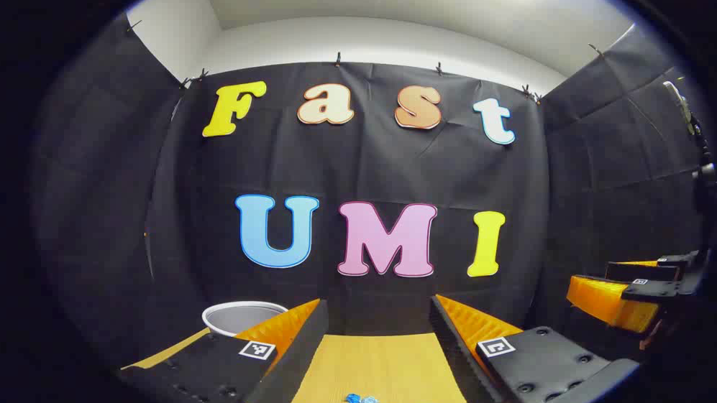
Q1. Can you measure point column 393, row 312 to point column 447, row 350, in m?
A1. 0.782 meters.

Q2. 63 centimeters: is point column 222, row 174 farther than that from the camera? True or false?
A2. True.

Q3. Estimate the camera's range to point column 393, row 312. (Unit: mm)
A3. 763 millimeters.

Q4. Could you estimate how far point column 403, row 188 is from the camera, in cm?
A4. 81.4 centimeters.

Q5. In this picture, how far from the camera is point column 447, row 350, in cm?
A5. 8.9 centimeters.

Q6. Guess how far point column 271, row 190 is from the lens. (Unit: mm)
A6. 815 millimeters.

